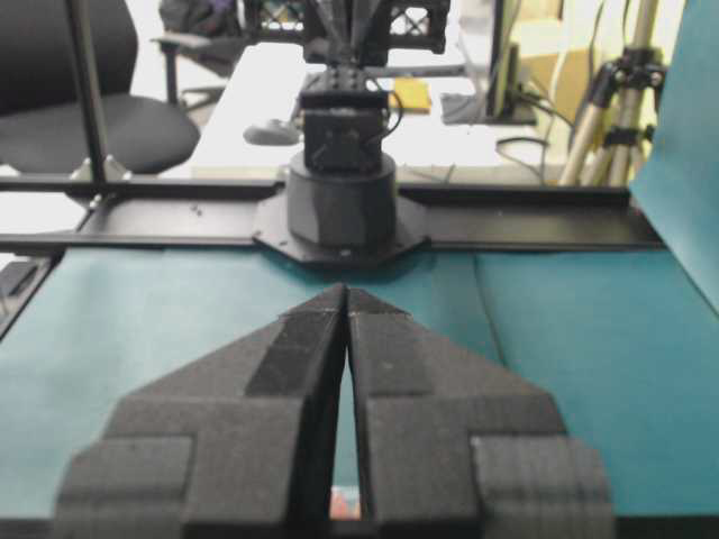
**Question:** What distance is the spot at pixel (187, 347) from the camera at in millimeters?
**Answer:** It's about 628 mm away.

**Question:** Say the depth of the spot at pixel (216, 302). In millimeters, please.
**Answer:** It's about 693 mm away.

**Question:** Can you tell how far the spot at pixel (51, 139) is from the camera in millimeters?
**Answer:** Approximately 1772 mm.

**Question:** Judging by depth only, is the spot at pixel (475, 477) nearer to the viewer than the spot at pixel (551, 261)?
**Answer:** Yes.

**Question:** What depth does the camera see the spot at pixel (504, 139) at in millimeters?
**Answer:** Roughly 1245 mm.

